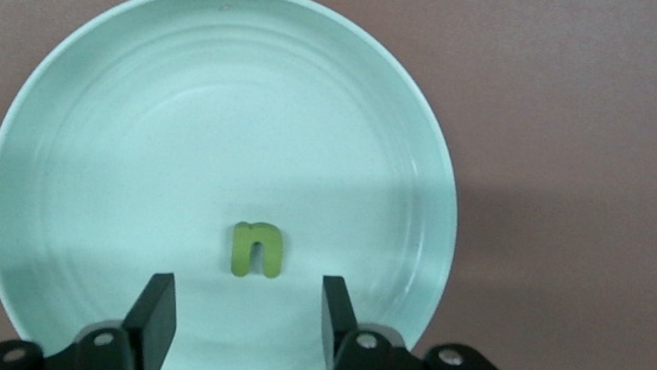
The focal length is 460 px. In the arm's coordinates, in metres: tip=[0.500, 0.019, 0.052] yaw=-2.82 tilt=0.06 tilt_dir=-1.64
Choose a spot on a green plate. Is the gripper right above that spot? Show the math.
Green plate: at (77, 145)
Going straight down, the gripper lands at: (253, 261)
Error right in the picture ≈ -0.078 m
Error up in the picture ≈ 0.052 m
Picture right, in the arm's axes = (cos(yaw), sin(yaw)) = (cos(-2.82), sin(-2.82)) = (-0.949, -0.316)
Picture up, in the arm's axes = (-sin(yaw), cos(yaw)) = (0.316, -0.949)
Move = error right × picture right + error up × picture up = -0.078 × (-0.949, -0.316) + 0.052 × (0.316, -0.949) = (0.090, -0.025) m
Target = tip + move = (0.500, 0.019) + (0.090, -0.025) = (0.590, -0.006) m
Length of the move = √(0.090² + (-0.025)²) = 0.093 m
Lined up (within 0.02 m)? 0.093 ≥ 0.02, so no
